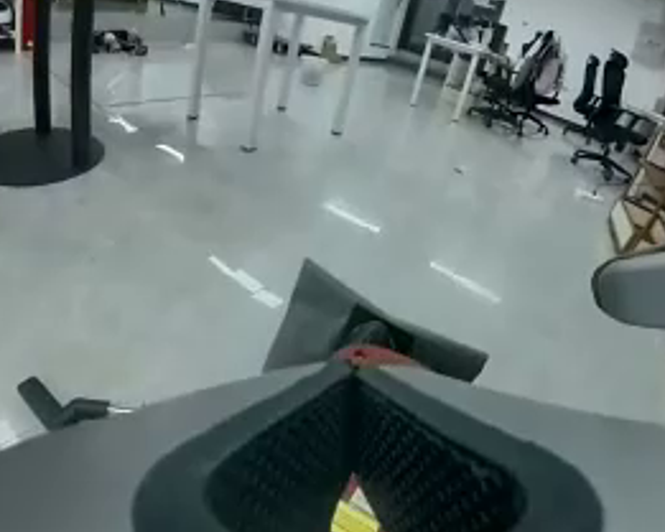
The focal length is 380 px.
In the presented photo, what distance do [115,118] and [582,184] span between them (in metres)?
3.314

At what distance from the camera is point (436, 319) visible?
1.139m

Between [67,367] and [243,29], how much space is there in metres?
5.377

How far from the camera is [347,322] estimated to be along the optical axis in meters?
0.503

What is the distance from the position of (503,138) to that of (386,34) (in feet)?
10.548

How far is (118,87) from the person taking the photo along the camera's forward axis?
84.62 inches

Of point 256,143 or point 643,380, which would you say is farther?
point 256,143

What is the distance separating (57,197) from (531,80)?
4030 mm

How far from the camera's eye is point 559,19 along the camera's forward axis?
4148 mm

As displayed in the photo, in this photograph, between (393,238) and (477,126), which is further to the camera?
(477,126)

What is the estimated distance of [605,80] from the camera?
2944 millimetres

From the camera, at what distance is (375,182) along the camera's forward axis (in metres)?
1.848

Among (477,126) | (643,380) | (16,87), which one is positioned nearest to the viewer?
(643,380)

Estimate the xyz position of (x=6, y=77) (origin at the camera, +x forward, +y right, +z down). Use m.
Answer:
(1.909, -2.202, -1.128)

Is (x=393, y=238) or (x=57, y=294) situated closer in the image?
(x=57, y=294)

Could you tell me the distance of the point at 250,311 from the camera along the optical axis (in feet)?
3.298

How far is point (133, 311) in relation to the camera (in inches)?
35.42

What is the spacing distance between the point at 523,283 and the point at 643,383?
1.790 feet

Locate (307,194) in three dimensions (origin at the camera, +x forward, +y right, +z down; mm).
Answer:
(1580, -108, -294)

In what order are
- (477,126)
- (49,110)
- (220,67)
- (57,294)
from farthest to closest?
(477,126)
(220,67)
(49,110)
(57,294)

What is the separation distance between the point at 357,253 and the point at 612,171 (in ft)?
11.405

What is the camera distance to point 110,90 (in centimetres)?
209.2

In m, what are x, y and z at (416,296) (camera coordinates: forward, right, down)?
(1.208, 0.262, 0.100)
